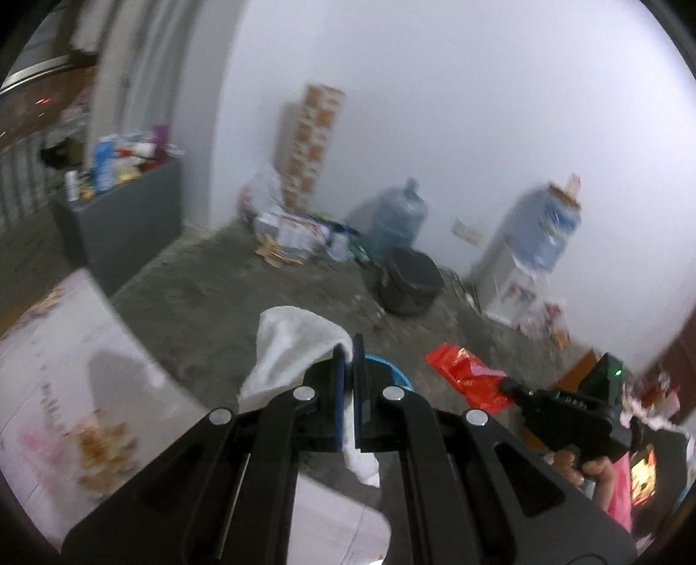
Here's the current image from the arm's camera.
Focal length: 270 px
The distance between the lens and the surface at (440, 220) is 1.4 m.
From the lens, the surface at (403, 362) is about 1.0 m away.
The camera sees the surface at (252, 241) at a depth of 1.3 m.
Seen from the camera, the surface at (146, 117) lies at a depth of 0.8 m.
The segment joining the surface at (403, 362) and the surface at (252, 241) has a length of 0.9 m.
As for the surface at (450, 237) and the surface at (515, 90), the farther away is the surface at (450, 237).
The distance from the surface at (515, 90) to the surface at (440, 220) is 0.9 m.
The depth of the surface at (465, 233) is 1.4 m.
